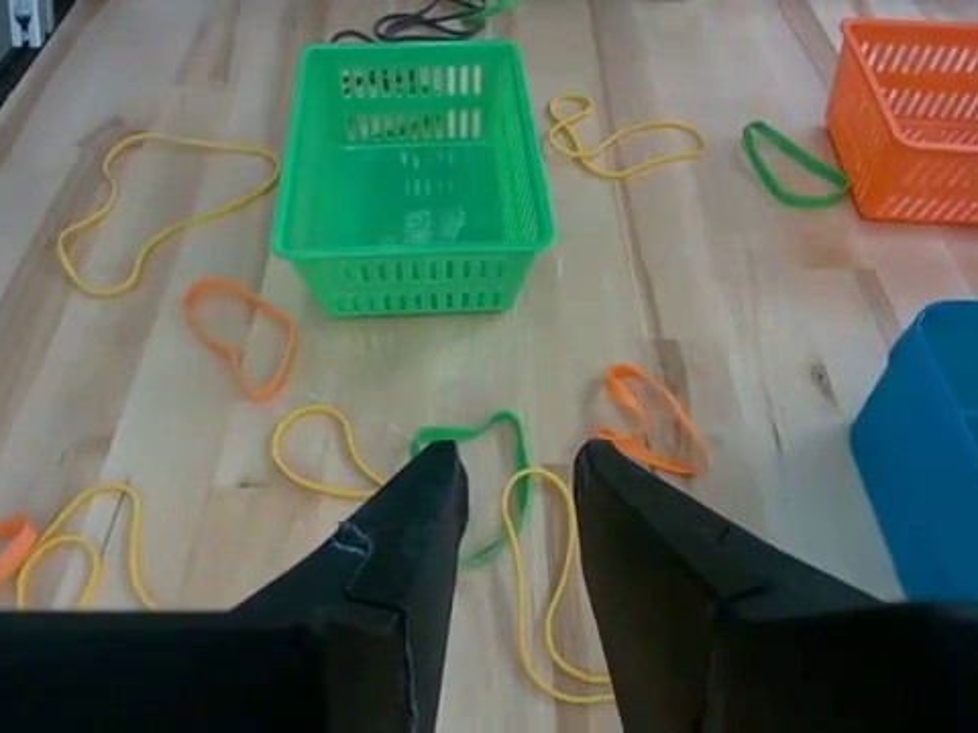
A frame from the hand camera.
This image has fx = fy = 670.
the green basket at (412, 216), width
0.112 m.

